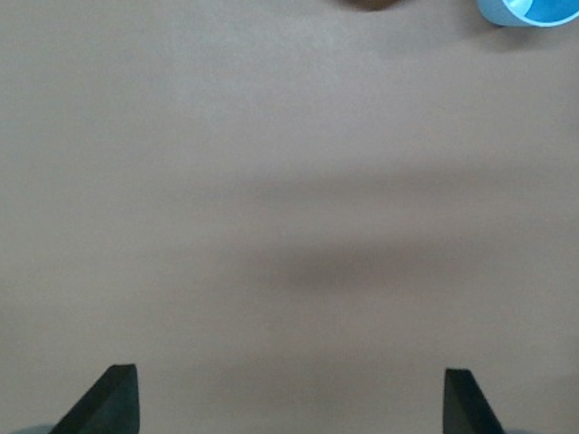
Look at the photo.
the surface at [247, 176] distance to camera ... 52.9 centimetres
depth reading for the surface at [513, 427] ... 56.9 centimetres
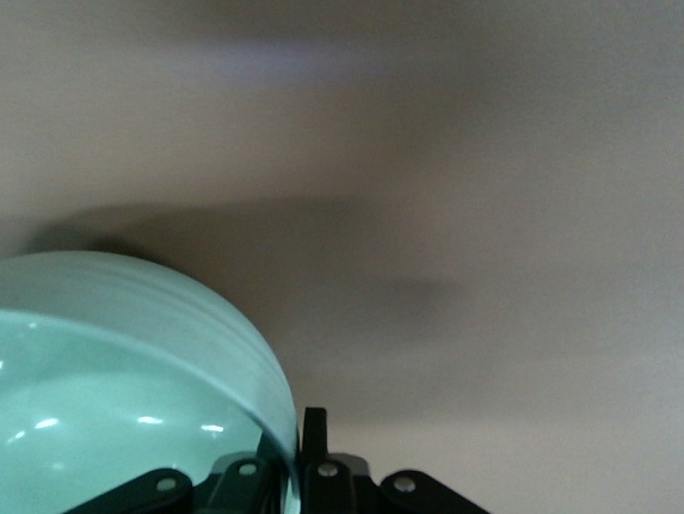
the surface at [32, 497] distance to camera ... 16.6 centimetres
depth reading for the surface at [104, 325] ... 10.2 centimetres
